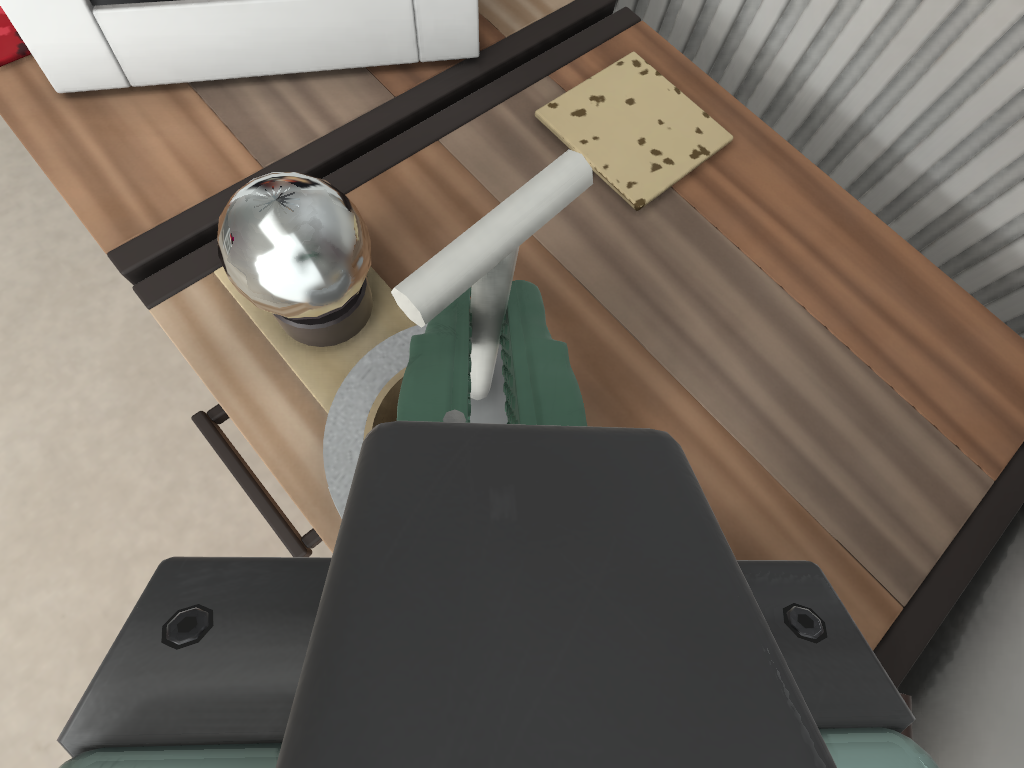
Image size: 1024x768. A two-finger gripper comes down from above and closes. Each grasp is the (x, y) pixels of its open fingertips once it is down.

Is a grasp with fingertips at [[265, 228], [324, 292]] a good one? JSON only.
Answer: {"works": false, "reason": "too_narrow"}

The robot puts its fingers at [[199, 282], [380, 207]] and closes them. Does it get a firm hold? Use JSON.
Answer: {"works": true}

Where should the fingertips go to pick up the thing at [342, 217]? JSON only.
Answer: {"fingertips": [[204, 290], [389, 222]]}

